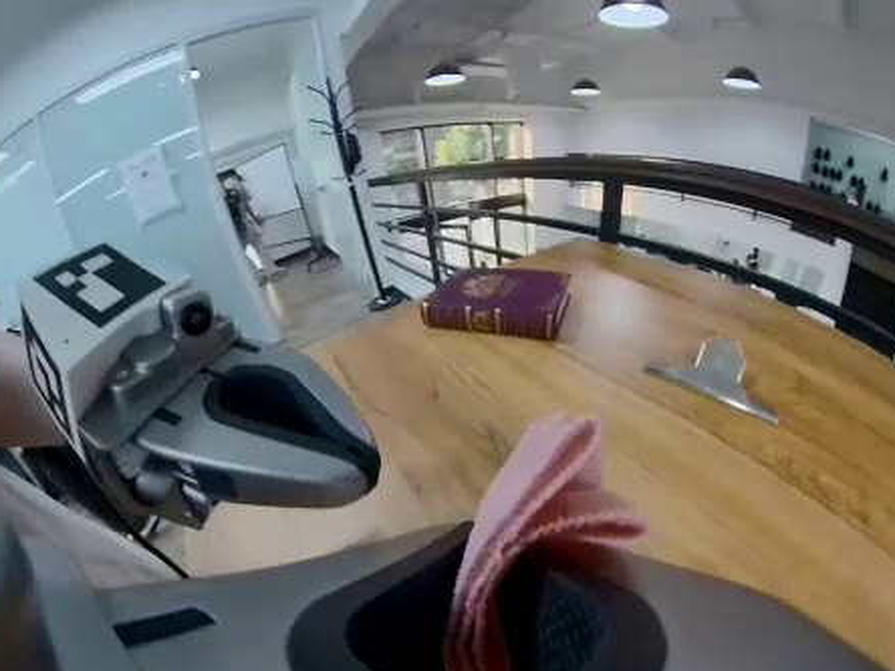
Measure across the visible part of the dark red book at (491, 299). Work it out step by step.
Physical size ≈ 22.4 cm
Edge pixels: (431, 293), (568, 308)
Apparent size = √((568 - 431)² + (308 - 293)²) = 138 px
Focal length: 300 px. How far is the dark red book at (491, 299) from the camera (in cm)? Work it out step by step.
Distance from the camera = focal length × physical size / apparent size = 300 × 22.4 / 138 = 48.7 cm
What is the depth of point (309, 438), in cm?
12.0
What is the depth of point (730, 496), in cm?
23.2
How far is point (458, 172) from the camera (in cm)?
131.4
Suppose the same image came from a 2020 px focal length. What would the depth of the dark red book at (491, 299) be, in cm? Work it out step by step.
Distance from the camera = focal length × physical size / apparent size = 2020 × 22.4 / 138 = 327.9 cm
